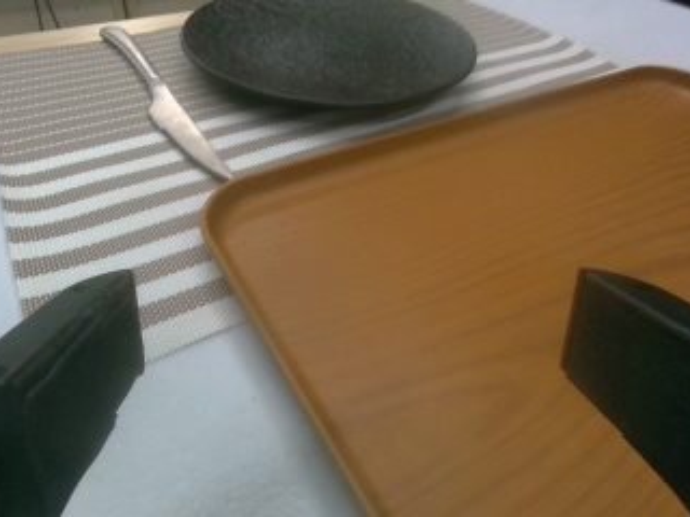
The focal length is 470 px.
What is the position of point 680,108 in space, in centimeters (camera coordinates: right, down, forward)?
(23.5, -10.6, 34.8)

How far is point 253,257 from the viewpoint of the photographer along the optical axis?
0.662ft

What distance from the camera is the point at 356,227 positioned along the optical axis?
0.732 feet

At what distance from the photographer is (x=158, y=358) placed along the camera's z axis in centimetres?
16.7

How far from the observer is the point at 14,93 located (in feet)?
0.921

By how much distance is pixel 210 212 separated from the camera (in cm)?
20.7

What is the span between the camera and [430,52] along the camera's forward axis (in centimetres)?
34.7

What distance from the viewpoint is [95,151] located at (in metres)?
0.246

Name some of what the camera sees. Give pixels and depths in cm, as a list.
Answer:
- plate [330, 50]: 34.4 cm
- knife [169, 102]: 28.8 cm

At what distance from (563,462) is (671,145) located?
244 mm

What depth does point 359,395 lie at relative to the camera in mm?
165

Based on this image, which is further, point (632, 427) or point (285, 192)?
point (285, 192)

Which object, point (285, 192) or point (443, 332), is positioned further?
point (285, 192)

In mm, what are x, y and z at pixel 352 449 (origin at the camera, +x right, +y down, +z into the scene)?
(2, 62, 152)

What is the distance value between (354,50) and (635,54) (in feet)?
0.833

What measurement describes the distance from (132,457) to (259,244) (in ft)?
0.327

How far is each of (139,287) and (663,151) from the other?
1.028 feet

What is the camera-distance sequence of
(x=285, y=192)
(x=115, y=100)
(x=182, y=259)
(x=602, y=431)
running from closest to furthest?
1. (x=602, y=431)
2. (x=182, y=259)
3. (x=285, y=192)
4. (x=115, y=100)
